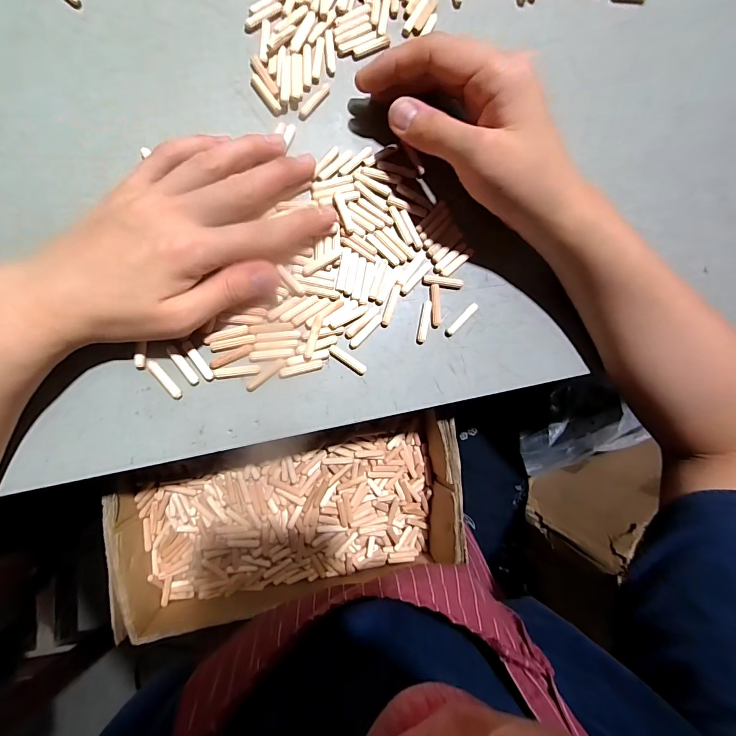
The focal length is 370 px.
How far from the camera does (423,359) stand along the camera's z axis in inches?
10.65

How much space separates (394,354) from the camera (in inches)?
10.52

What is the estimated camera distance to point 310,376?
25.3cm

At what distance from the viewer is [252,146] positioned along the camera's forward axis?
0.22 m

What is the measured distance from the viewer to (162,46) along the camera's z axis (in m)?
0.24

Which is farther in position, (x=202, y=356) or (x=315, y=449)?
(x=315, y=449)

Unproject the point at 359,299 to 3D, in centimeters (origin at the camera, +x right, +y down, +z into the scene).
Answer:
(-0.7, -4.8, 25.7)

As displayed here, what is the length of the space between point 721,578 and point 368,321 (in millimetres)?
251

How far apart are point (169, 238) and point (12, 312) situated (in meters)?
0.09

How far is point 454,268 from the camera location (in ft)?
0.88

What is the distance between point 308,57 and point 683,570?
1.337ft

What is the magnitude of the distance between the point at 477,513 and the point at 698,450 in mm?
239

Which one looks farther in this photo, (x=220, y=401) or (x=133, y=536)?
(x=133, y=536)

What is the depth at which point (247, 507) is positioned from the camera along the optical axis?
0.33 m

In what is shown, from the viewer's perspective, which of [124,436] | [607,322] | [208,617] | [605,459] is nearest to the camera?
[124,436]

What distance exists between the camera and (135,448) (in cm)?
23.3

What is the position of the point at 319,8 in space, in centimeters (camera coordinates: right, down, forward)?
(-3.4, -25.1, 25.0)

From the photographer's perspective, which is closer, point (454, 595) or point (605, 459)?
point (454, 595)

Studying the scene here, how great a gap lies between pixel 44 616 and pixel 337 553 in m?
0.89

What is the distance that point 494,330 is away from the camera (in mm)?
279

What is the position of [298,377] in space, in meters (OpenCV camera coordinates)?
(-0.048, 0.006, 0.251)

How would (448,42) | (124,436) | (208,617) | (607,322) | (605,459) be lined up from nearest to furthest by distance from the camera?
(448,42)
(124,436)
(607,322)
(208,617)
(605,459)

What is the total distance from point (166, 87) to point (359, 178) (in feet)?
0.46
